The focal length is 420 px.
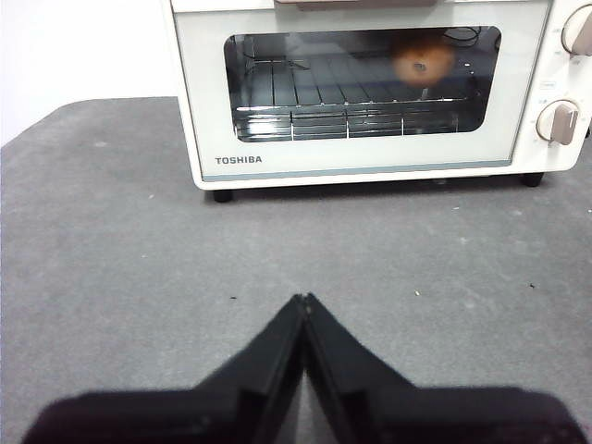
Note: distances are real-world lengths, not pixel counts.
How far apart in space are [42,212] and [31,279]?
108 mm

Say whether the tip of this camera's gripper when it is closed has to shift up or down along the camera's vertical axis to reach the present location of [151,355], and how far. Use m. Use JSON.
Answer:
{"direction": "down", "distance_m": 0.053}

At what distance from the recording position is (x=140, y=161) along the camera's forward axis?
0.498 metres

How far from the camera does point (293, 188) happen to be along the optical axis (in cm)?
43.6

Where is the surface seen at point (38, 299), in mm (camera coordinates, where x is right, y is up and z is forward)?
(-191, -55, 305)

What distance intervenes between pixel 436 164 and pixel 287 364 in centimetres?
33.6

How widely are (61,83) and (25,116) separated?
8.9 cm

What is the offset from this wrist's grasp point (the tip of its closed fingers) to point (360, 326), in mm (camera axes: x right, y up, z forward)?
(37, -39, 153)

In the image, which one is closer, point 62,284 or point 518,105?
point 62,284

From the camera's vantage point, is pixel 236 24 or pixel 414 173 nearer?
pixel 236 24

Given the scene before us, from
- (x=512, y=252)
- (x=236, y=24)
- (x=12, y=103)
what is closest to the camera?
(x=236, y=24)

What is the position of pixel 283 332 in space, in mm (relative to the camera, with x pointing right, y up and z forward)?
(-5, -27, 101)

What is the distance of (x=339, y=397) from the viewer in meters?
0.073

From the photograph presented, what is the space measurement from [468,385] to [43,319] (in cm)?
27.6

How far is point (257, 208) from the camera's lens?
0.404 metres

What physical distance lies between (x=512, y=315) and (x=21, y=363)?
1.029 feet

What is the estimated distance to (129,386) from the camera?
0.242 meters

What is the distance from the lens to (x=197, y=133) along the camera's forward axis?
0.356 meters

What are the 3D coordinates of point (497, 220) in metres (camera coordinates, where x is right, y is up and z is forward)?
(0.173, 0.002, 0.376)

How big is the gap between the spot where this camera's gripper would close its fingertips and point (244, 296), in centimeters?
18.6

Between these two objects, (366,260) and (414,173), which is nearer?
(366,260)

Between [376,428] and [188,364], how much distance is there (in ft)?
0.742

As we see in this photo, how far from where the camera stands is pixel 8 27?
649 mm

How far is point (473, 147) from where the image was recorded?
0.384 meters

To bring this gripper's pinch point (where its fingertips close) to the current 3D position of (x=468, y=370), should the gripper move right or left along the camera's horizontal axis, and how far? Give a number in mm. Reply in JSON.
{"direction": "right", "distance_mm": 96}

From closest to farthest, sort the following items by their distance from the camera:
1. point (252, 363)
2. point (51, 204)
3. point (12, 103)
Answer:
point (252, 363), point (51, 204), point (12, 103)

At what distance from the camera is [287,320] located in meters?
0.108
